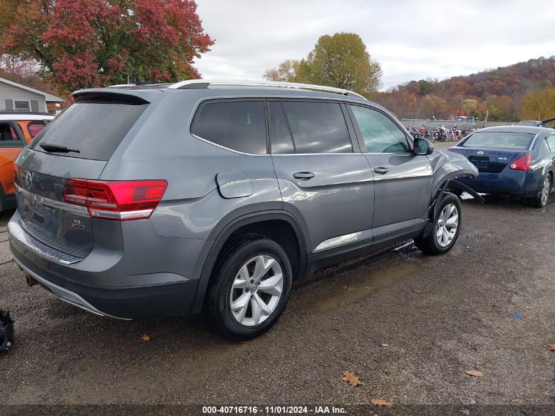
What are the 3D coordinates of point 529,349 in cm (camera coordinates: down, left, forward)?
(106, -188, 327)

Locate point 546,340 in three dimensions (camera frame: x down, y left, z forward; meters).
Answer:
(1.03, -2.09, 3.40)

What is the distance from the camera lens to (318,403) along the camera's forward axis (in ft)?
8.56

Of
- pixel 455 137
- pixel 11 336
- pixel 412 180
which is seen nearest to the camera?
pixel 11 336

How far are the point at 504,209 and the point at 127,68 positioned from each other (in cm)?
2200

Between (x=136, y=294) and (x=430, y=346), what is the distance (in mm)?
2166

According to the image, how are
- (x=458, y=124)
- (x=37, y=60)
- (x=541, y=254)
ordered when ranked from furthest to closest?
(x=458, y=124) > (x=37, y=60) > (x=541, y=254)

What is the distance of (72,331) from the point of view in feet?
11.0

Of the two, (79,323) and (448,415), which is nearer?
(448,415)

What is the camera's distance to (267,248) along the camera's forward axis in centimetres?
316

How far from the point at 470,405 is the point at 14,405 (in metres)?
2.68

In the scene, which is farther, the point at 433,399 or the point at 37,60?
the point at 37,60

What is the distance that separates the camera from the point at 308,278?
4.59 metres

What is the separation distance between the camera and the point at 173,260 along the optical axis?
2686 mm

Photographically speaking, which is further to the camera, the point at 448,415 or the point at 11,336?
the point at 11,336

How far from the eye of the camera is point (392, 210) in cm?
434

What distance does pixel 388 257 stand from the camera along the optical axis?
5379mm

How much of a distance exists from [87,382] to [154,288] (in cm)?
77

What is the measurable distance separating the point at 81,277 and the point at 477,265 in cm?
438

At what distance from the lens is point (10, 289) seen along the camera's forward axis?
4.14 metres

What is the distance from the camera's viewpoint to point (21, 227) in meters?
3.28

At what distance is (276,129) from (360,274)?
211cm

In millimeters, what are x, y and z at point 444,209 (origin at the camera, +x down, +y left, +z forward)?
(24, -2007, 5258)
